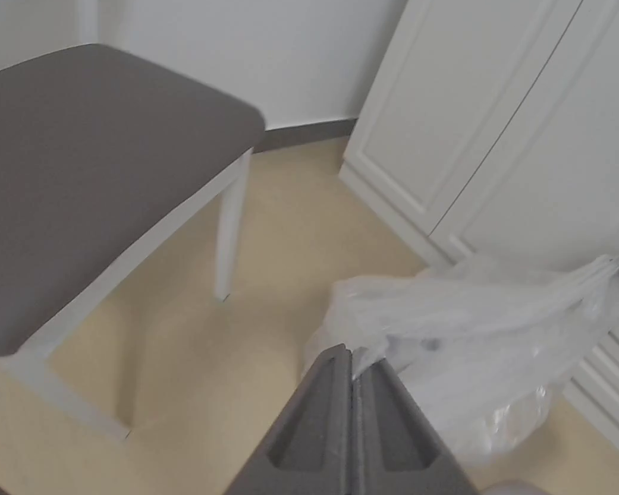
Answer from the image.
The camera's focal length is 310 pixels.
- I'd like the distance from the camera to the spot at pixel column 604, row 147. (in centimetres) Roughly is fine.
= 43
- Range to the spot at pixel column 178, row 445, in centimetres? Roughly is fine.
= 48
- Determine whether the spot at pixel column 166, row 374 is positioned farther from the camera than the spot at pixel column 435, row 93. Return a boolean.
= False
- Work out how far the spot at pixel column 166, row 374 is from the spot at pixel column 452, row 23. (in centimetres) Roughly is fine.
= 98
